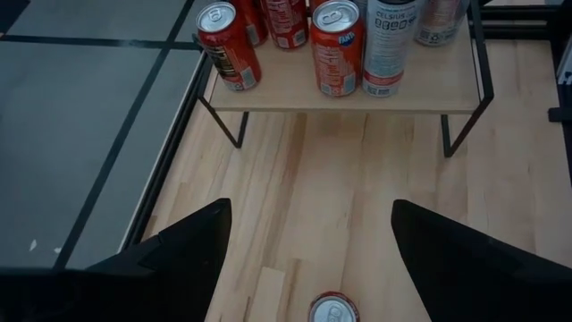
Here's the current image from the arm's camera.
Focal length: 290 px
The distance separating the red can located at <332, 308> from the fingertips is 0.284 meters.
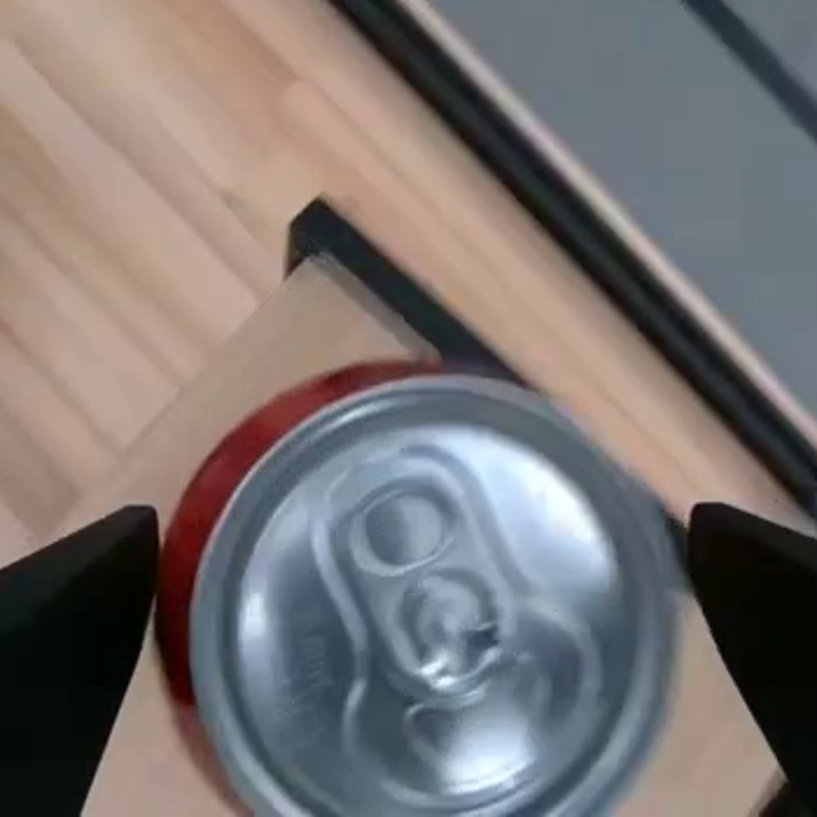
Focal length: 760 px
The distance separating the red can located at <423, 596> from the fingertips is 0.013 meters.
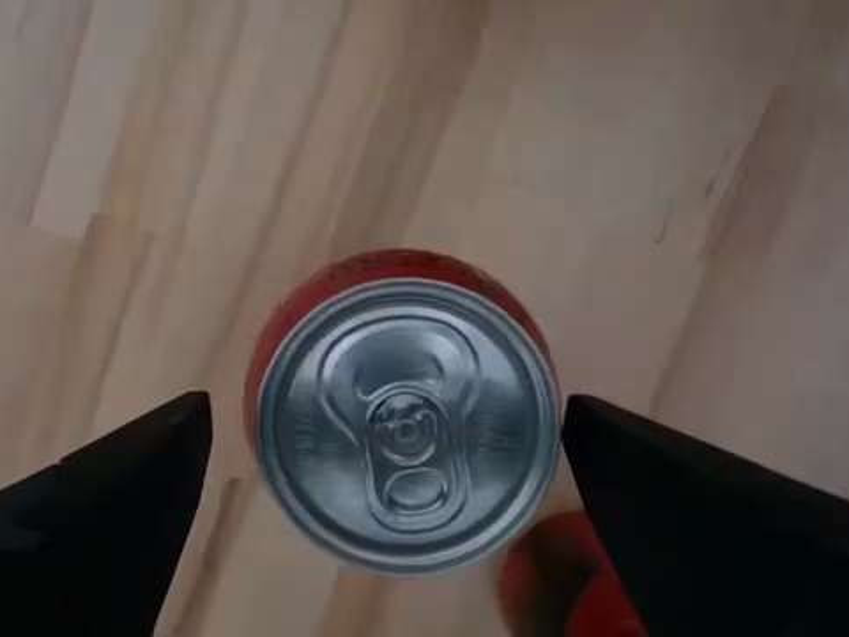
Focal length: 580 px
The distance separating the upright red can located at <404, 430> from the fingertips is 0.006 meters.
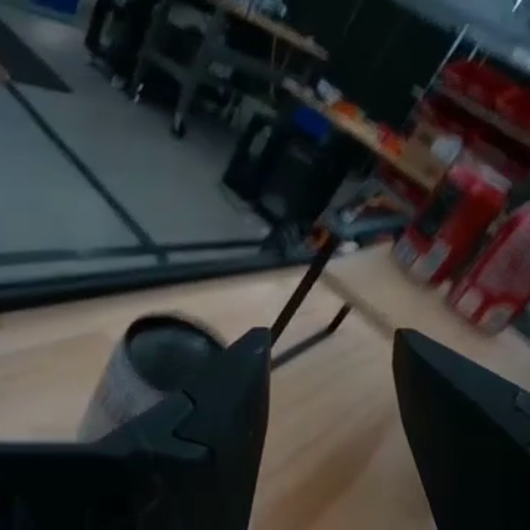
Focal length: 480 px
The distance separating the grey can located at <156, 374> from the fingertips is 0.117 meters.
